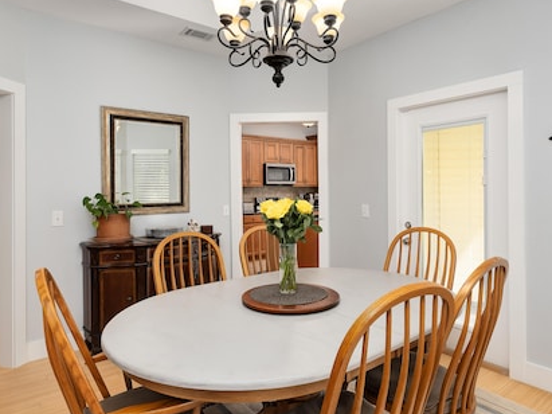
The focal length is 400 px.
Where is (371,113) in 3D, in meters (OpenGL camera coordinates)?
(0.85, 0.84, -3.51)

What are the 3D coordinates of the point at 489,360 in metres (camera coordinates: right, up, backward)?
(1.51, -1.08, -2.86)

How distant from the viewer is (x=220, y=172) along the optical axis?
12.8ft

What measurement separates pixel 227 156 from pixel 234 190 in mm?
341

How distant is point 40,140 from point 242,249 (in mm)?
1796

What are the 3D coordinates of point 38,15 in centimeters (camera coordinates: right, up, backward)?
(-179, 144, -295)

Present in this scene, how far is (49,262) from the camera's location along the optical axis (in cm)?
306

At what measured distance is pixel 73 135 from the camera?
314 centimetres

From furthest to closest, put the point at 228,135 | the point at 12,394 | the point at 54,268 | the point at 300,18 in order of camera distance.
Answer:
the point at 228,135 → the point at 54,268 → the point at 12,394 → the point at 300,18

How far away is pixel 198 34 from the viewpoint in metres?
3.29

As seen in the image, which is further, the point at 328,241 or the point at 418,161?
the point at 328,241

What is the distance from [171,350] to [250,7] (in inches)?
60.2

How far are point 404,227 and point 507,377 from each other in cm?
124

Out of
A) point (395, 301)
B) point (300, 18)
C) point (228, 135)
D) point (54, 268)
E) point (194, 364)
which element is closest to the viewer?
point (395, 301)

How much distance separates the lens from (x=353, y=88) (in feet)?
12.0

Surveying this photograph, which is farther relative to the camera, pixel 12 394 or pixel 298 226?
pixel 12 394

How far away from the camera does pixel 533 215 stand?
252cm

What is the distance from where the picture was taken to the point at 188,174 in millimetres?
3698

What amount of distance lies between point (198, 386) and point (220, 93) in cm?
322

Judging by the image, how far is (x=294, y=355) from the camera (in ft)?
4.15

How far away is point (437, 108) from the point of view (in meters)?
3.10

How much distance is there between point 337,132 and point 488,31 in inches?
60.0

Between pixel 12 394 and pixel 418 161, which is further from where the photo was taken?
pixel 418 161
